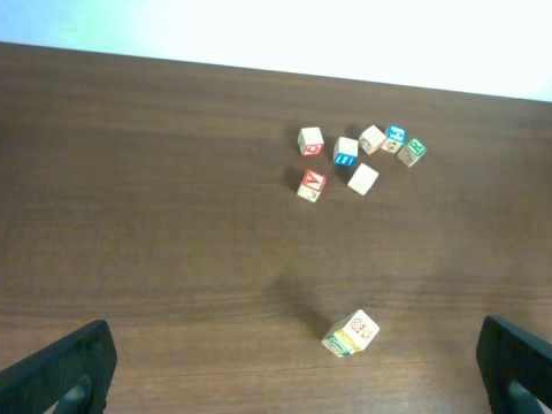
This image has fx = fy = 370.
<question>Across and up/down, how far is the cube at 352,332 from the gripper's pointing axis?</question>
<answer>5.7 centimetres to the right, 21.9 centimetres down.</answer>
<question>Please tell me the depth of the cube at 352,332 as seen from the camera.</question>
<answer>Approximately 39.2 centimetres.</answer>
